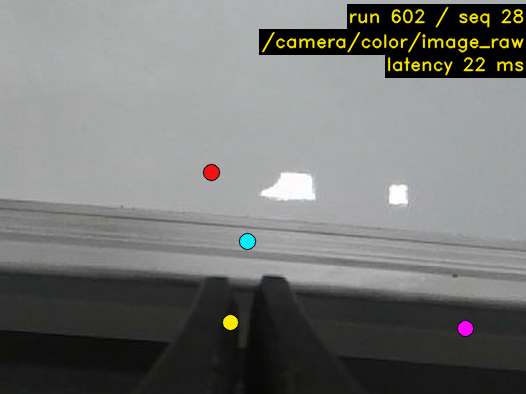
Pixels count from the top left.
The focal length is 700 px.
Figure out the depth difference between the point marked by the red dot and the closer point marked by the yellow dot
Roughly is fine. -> 103 mm.
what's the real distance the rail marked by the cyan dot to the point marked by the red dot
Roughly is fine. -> 22 mm.
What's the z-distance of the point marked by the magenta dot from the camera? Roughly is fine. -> 207 mm.
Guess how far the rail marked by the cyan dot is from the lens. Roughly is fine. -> 197 mm.
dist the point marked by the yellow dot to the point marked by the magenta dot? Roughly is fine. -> 126 mm.
